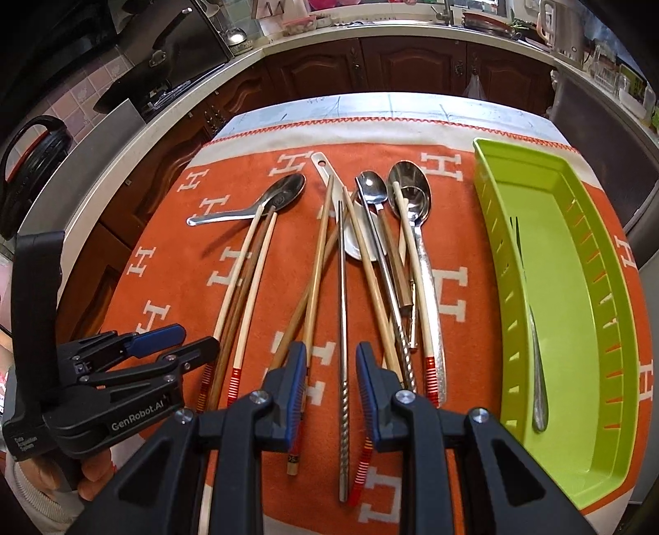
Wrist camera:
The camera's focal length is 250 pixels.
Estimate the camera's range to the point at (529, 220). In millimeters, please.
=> 176 mm
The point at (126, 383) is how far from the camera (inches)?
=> 3.8 in
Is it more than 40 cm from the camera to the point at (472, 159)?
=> No
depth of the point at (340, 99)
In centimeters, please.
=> 36.4 cm
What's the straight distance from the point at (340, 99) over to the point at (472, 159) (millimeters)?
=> 276 mm
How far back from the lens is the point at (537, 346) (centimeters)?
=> 12.8 cm
